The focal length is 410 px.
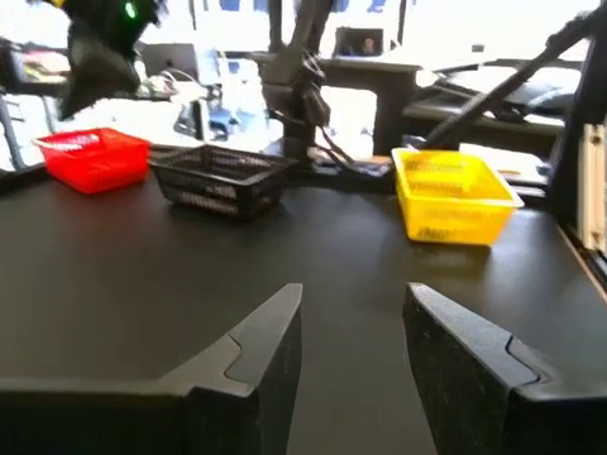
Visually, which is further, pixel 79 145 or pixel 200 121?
pixel 200 121

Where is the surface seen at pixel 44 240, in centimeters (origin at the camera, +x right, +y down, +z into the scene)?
(-27.8, 1.4, 43.6)

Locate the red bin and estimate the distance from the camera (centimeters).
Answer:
(95, 157), 54.0 centimeters

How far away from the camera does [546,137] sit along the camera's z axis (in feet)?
2.32

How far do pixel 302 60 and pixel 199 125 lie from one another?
1.86 m

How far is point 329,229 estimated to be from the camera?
18.64 inches

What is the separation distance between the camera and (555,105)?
2.486 ft

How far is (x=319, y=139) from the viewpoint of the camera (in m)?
0.62

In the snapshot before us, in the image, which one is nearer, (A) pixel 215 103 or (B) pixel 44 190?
(B) pixel 44 190

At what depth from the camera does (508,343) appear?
0.07 m

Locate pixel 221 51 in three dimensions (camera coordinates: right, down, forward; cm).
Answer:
(-50.8, -110.0, 255.3)

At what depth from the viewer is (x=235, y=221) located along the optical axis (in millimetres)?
487

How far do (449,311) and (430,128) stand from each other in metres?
0.83

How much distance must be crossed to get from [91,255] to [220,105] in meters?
2.23

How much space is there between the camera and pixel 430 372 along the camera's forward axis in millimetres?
84

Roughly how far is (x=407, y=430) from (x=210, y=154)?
46.6 centimetres

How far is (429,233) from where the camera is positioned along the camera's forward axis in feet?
1.43

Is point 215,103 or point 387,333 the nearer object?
point 387,333
